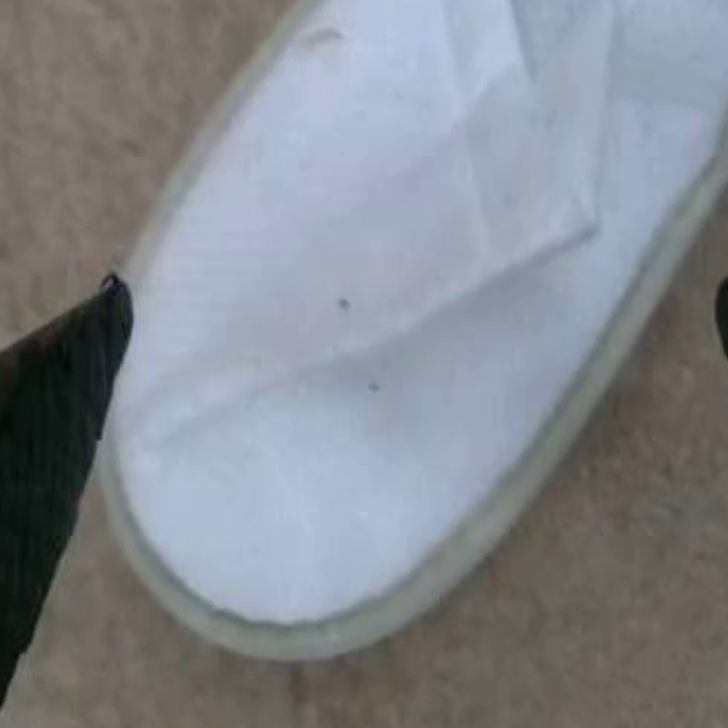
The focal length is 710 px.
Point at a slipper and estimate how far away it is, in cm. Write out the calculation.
Location: (487, 224)
Edges: (273, 32), (678, 266)
Size in the image = √((678 - 273)² + (266 - 32)²) = 468 px
Actual size ≈ 10.5 cm
Depth = focal length × actual size / size in the image = 710 × 10.5 / 468 = 15.9 cm
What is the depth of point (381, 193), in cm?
16.2
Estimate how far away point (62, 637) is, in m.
0.204
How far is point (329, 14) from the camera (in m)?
0.164
